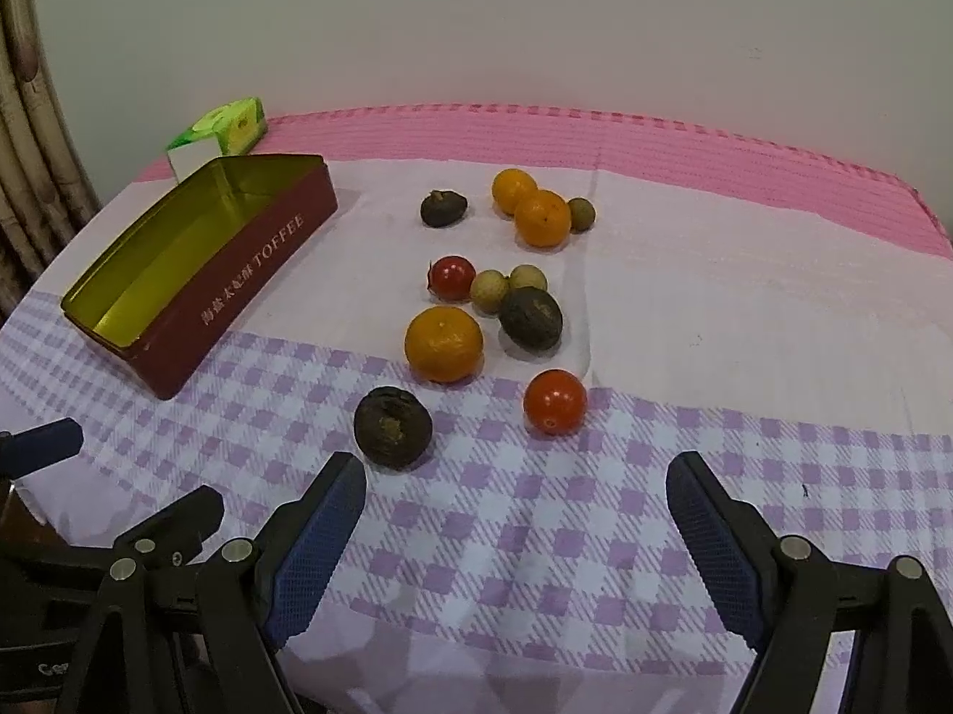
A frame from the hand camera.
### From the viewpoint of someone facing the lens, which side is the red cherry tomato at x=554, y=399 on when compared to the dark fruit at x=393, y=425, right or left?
left

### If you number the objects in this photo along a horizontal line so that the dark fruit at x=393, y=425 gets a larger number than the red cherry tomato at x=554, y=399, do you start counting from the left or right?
right

